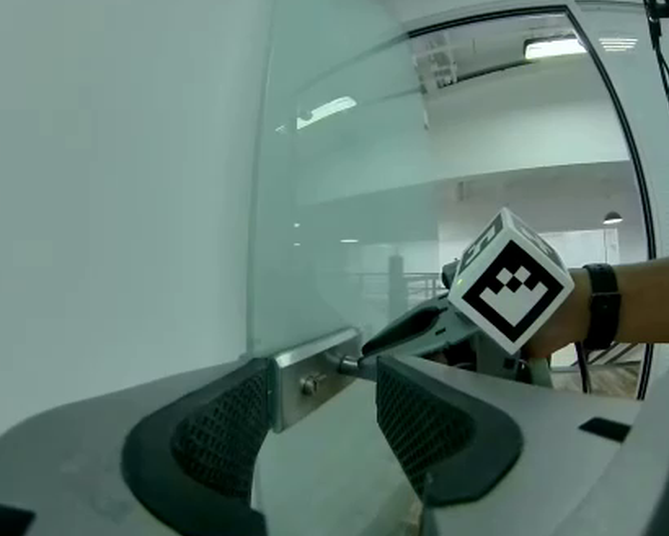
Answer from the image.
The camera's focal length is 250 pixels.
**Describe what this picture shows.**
A gripper's two black textured fingers are around a metal fitting on a glass panel, while a second tool with a patterned cube on it reaches in from the right beside a person's arm wearing a black wristband.

**Please give distance of the spot at <301, 381> from the point at <496, 64>.**
Close to 3.60 metres.

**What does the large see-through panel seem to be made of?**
It seems to be made of clear glass with a slight green tint.

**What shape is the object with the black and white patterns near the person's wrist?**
A cube

